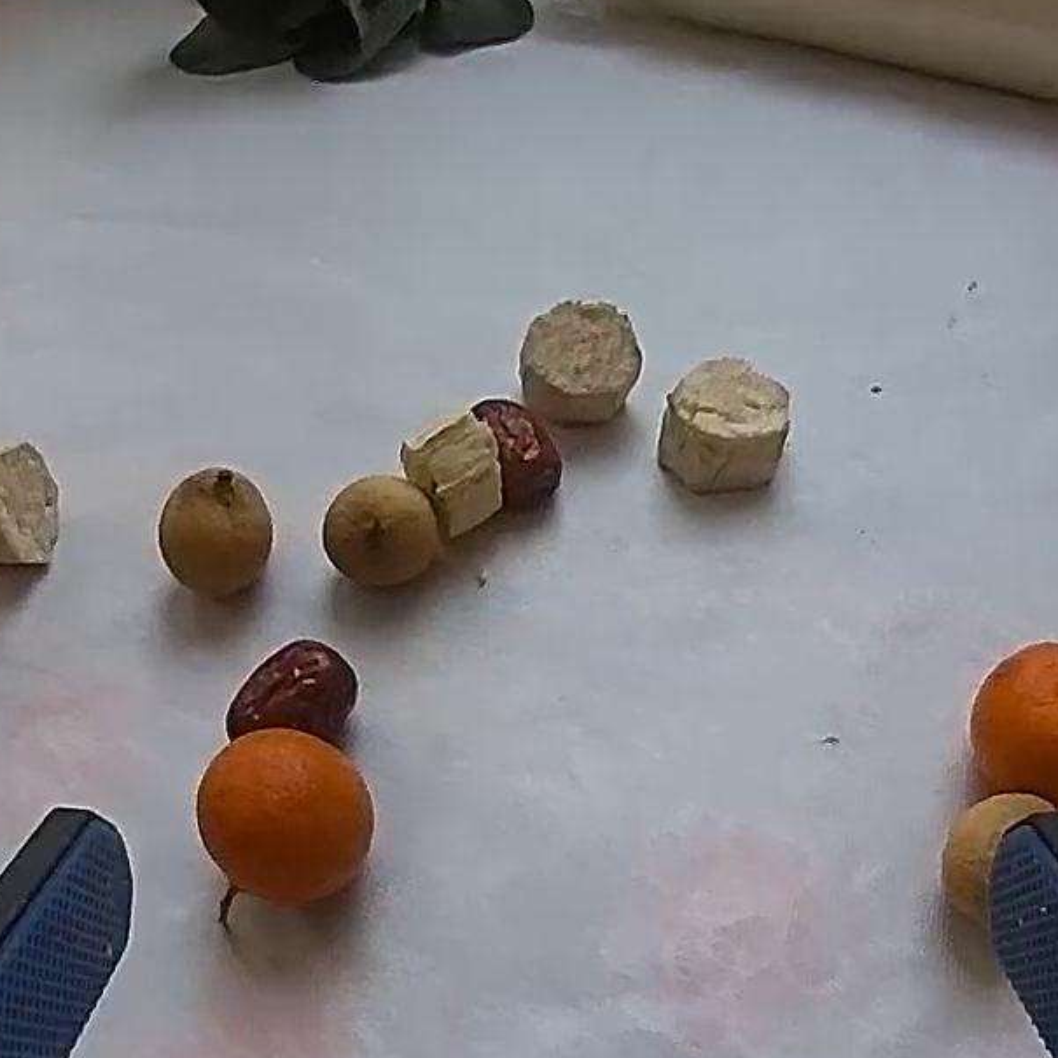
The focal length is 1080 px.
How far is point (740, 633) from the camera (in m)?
0.226
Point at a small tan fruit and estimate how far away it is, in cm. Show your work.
Position in the image: (217, 523)
Endpoints: (188, 478), (244, 590)
Apparent size = √((244 − 188)² + (590 − 478)²) = 125 px
Real size ≈ 2.8 cm
Distance = focal length × real size / apparent size = 1080 × 2.8 / 125 = 24.2 cm
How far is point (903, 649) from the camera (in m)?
0.220
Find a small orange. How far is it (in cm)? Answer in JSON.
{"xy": [1053, 714], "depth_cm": 17.9}
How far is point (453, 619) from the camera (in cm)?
23.3
